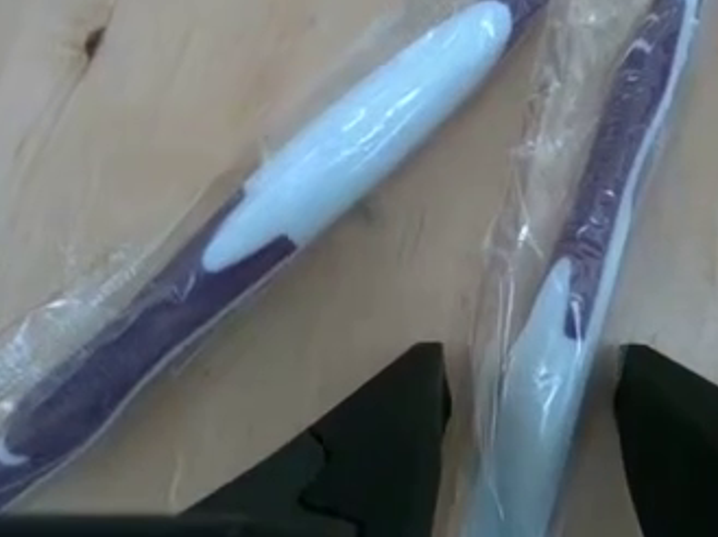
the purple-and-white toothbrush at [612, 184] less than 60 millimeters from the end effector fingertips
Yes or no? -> yes
